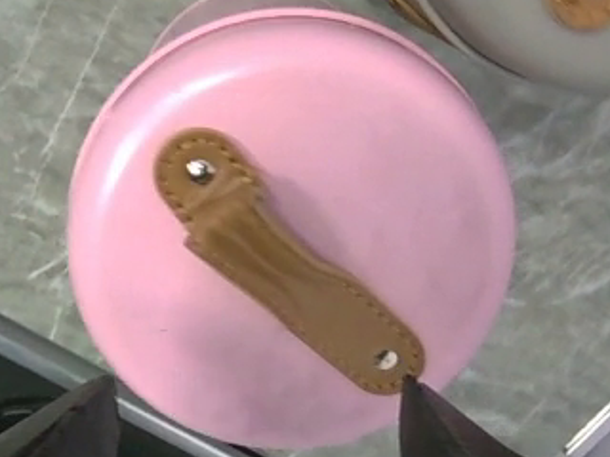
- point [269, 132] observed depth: 16.0 centimeters
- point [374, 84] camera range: 16.0 centimeters
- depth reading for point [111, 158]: 16.1 centimeters
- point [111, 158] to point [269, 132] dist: 3.4 centimeters
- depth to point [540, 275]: 36.6 centimeters
